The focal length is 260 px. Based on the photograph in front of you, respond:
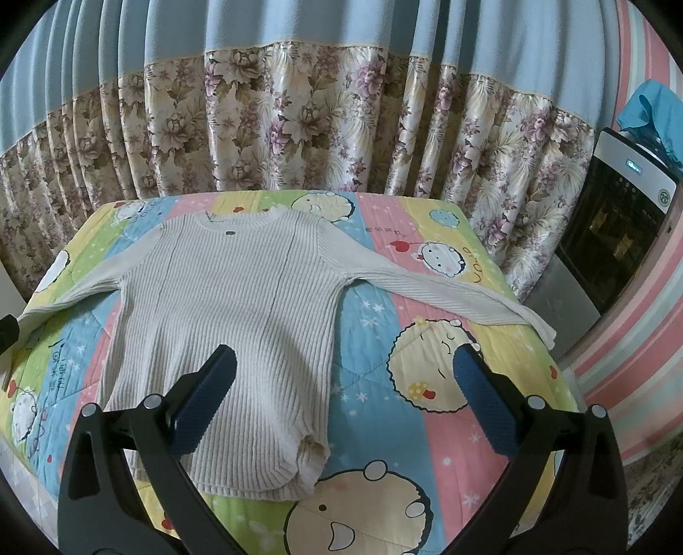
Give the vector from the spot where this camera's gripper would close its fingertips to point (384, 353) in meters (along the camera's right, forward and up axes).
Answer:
(0.054, 0.191, -0.064)

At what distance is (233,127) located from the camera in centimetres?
67.0

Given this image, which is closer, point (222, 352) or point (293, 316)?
point (222, 352)

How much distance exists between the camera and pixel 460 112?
63.5 centimetres

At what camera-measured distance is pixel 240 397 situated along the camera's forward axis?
0.830ft

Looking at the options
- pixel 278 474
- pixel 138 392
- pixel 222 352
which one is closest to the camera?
pixel 222 352

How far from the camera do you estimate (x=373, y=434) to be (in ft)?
0.79

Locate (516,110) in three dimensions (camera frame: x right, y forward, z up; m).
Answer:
(0.544, 0.566, 0.507)

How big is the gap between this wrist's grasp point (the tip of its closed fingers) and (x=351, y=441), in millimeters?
172

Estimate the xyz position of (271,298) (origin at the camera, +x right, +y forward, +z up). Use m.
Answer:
(-0.098, 0.359, -0.034)

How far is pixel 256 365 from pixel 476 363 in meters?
0.24

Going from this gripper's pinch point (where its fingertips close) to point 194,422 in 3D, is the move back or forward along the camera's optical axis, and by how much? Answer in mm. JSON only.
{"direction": "back", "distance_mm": 63}

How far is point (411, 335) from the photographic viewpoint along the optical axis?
0.34 m

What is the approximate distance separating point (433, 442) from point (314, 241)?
1.207ft

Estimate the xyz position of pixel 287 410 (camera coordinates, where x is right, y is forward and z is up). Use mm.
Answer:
(-51, 223, -129)

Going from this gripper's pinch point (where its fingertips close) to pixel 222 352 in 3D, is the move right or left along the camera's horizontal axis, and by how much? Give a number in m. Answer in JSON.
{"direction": "left", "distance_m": 0.050}

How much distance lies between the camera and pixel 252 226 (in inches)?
19.20

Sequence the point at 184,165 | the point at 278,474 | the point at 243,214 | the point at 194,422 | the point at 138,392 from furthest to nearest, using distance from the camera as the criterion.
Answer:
the point at 184,165
the point at 243,214
the point at 138,392
the point at 278,474
the point at 194,422

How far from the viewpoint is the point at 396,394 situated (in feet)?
0.91

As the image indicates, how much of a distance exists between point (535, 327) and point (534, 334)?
0.049ft

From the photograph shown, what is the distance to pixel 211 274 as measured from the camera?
0.38 m

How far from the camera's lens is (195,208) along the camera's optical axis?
21.07 inches

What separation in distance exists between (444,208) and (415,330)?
426 mm

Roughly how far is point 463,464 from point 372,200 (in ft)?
1.88

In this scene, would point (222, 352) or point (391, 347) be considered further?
point (391, 347)

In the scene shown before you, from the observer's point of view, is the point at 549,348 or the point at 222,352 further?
the point at 549,348

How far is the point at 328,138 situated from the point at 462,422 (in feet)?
2.63
